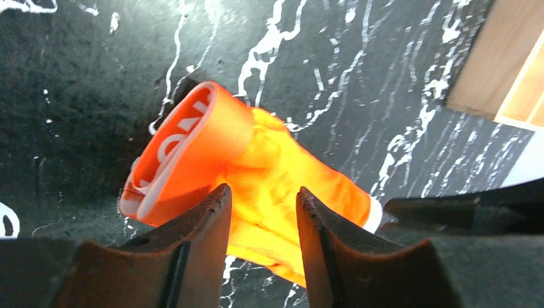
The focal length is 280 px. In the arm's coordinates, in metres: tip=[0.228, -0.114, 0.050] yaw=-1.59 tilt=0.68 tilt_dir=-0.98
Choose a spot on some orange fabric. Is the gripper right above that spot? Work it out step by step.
Orange fabric: at (235, 149)
Going straight down, the gripper lands at: (251, 179)
Gap right in the picture ≈ -0.010 m
Gap up in the picture ≈ 0.025 m
Picture right, in the arm's axes = (cos(yaw), sin(yaw)) = (cos(-1.59), sin(-1.59)) = (-0.019, -1.000)
Picture up, in the arm's axes = (-sin(yaw), cos(yaw)) = (1.000, -0.019)
Move = gap right × picture right + gap up × picture up = -0.010 × (-0.019, -1.000) + 0.025 × (1.000, -0.019) = (0.025, 0.010) m
Goal = tip + move = (0.228, -0.114) + (0.025, 0.010) = (0.253, -0.104) m
Length of the move = √(0.025² + 0.010²) = 0.027 m
Lined up (within 0.02 m)? 0.027 ≥ 0.02, so no
